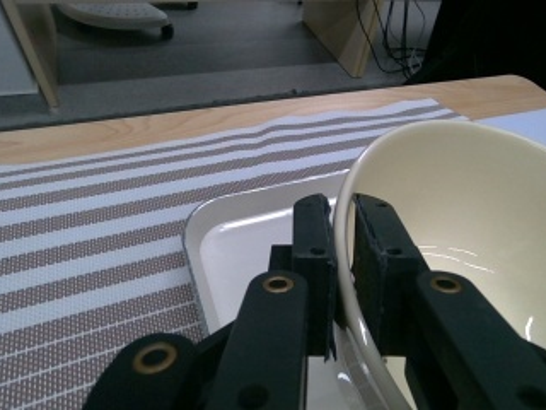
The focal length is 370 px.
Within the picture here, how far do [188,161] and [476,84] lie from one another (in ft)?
1.224

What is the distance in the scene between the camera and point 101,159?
28.6 cm

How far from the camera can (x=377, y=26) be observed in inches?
57.05

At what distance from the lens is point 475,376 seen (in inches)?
1.88

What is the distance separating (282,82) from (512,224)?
1.469 m

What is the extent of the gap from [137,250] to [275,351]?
187 millimetres

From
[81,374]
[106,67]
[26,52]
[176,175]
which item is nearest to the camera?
[81,374]

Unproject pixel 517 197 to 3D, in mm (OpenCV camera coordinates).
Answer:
(88, -3, 126)

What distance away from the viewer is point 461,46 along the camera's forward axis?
120.5 cm

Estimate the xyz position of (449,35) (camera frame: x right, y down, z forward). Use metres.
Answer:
(0.607, -0.584, 1.219)

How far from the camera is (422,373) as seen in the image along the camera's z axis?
66 mm

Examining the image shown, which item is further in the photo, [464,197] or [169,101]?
[169,101]

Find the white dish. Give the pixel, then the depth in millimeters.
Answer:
[239, 248], 229 millimeters

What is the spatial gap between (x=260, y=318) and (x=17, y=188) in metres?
0.249

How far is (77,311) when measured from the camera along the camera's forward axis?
0.649ft

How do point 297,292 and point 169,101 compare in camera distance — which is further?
point 169,101

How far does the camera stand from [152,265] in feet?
0.716

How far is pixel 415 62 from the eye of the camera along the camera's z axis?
1.665m
